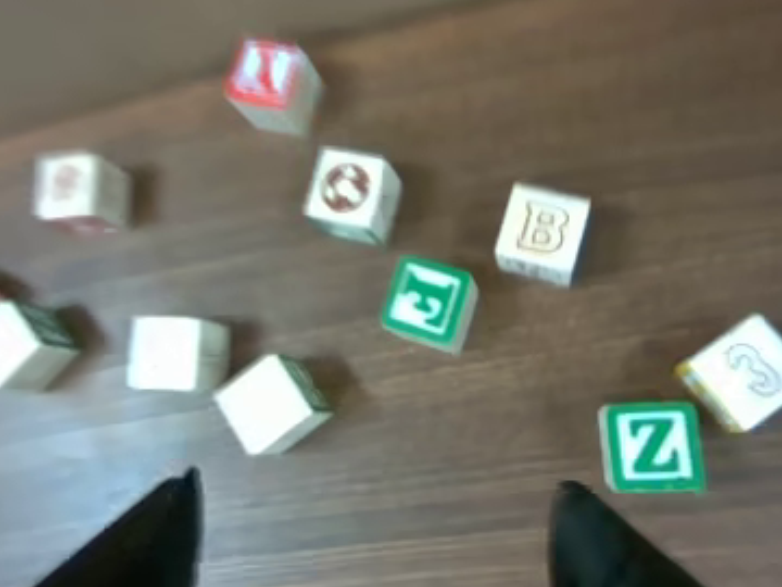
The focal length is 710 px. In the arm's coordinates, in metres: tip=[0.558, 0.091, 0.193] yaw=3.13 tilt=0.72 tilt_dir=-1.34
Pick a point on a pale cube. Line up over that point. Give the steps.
Pale cube: pixel (272, 403)
Spot straight below the gripper: (478, 474)
Gap right in the image ≈ -0.080 m
Gap up in the image ≈ 0.027 m
Image right, in the arm's axes = (cos(yaw), sin(yaw)) = (cos(3.13), sin(3.13)) = (-1.000, 0.012)
Image up, in the arm's axes = (-sin(yaw), cos(yaw)) = (-0.012, -1.000)
Move = gap right · image right + gap up · image up = -0.080 · (-1.000, 0.012) + 0.027 · (-0.012, -1.000) = (0.080, -0.028) m
Target = tip + move = (0.558, 0.091) + (0.080, -0.028) = (0.638, 0.063) m
Distance to move = √(0.080² + (-0.028)²) = 0.085 m
Already lined up (within 0.02 m)? 0.085 ≥ 0.02, so no
